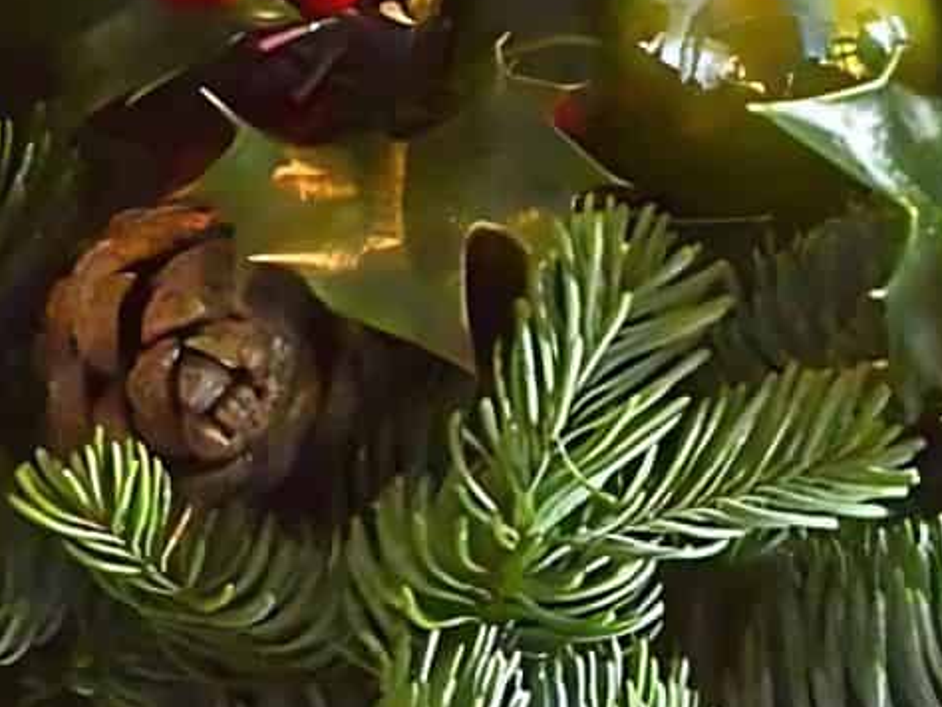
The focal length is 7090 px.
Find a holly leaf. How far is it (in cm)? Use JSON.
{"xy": [408, 207], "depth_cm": 71.4}
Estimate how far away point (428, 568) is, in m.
0.69
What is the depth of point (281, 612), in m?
0.71
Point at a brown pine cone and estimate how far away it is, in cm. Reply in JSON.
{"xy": [189, 354], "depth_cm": 71.1}
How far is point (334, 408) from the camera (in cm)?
72.1
